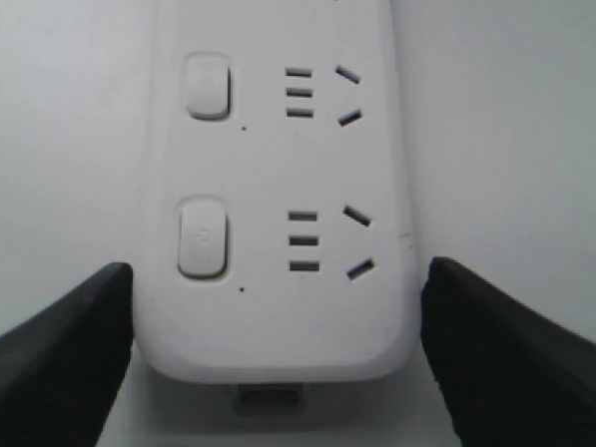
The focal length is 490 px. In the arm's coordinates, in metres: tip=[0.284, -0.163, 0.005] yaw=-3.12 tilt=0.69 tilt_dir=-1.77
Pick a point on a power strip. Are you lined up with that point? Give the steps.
Power strip: at (275, 269)
Spot straight below the gripper: (281, 316)
Offset right in the image ≈ -0.002 m
Offset up in the image ≈ 0.010 m
Image right, in the arm's axes = (cos(yaw), sin(yaw)) = (cos(-3.12), sin(-3.12)) = (-1.000, -0.022)
Image up, in the arm's axes = (-sin(yaw), cos(yaw)) = (0.022, -1.000)
Move = offset right · image right + offset up · image up = -0.002 · (-1.000, -0.022) + 0.010 · (0.022, -1.000) = (0.002, -0.010) m
New position = tip + move = (0.284, -0.163) + (0.002, -0.010) = (0.286, -0.173) m
Distance to move = √(0.002² + (-0.010)²) = 0.010 m
Lined up (within 0.02 m)? 0.010 < 0.02, so yes
